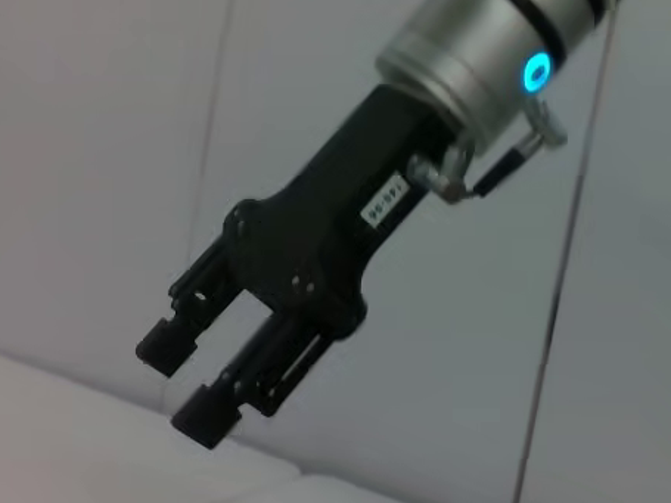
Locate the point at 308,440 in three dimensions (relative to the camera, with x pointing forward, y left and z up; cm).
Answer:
(85.5, 2.5, -18.0)

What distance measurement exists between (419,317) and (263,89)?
27.7 cm

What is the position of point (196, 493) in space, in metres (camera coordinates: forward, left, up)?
(0.725, 0.111, -0.194)

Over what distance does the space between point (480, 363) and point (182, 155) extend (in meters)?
0.380

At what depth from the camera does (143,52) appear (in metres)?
0.958

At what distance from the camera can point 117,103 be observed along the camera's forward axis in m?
0.973

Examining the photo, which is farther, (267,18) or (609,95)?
(267,18)

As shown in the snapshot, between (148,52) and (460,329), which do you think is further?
(148,52)

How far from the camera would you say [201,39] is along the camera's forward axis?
92.3cm

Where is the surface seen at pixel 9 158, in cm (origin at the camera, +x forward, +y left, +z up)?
(104.1, 37.3, 10.7)

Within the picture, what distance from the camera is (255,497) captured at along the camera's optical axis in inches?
29.21

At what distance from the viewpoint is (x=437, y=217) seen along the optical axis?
2.617 feet

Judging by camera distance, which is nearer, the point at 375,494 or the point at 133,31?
the point at 375,494

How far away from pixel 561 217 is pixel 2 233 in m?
0.643

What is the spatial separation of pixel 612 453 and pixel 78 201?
61.4 cm

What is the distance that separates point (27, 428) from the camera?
0.810 metres

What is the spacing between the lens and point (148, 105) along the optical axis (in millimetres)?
954

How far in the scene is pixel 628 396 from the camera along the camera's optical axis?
2.353 feet

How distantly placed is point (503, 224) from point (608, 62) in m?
0.156

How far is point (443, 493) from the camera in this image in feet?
2.588

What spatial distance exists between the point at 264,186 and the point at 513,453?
0.346 m
